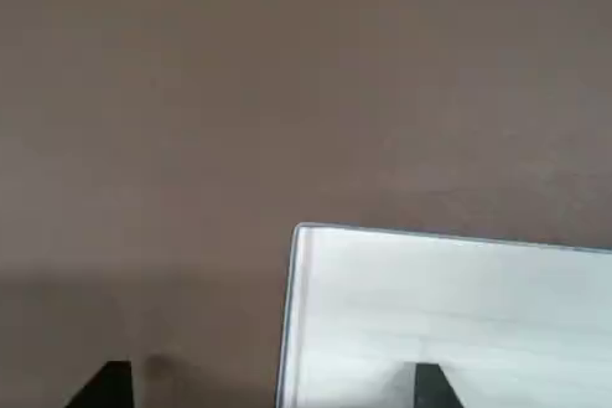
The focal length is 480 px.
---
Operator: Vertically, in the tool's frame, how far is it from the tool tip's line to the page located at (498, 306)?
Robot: up: 2 centimeters
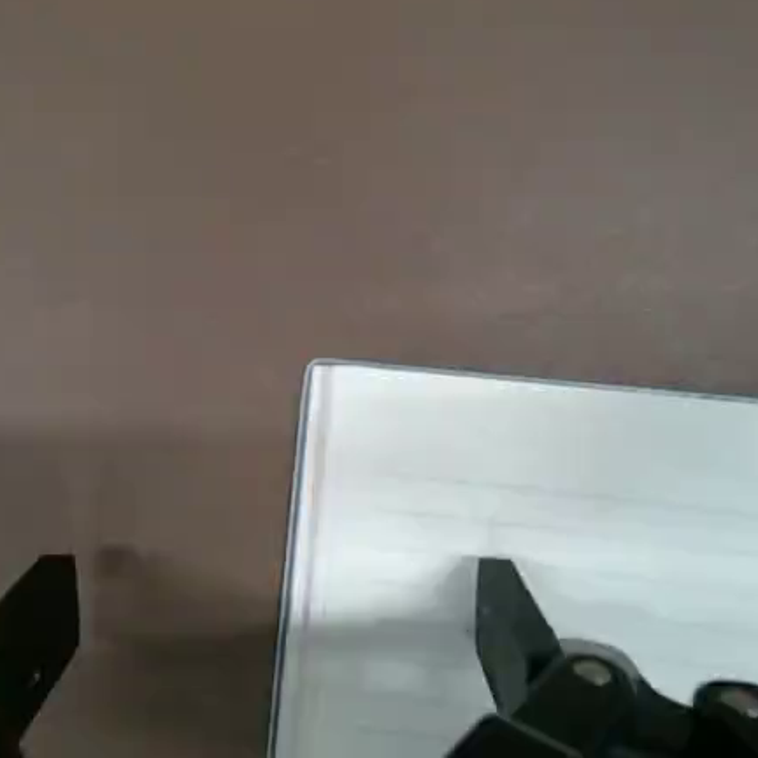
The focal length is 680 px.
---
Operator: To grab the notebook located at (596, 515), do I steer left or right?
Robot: right
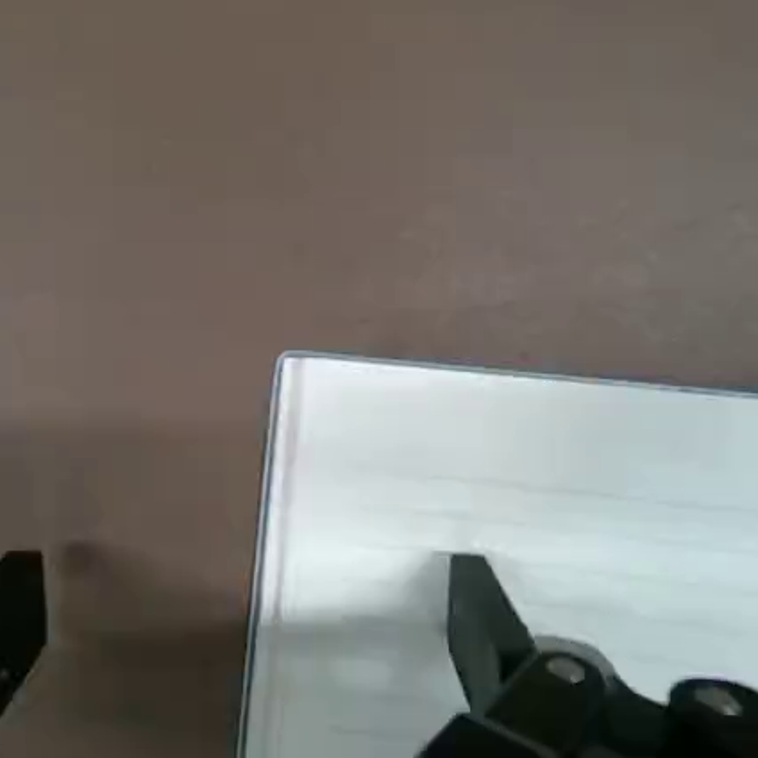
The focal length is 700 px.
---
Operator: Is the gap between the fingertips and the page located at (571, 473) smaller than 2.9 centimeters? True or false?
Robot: false
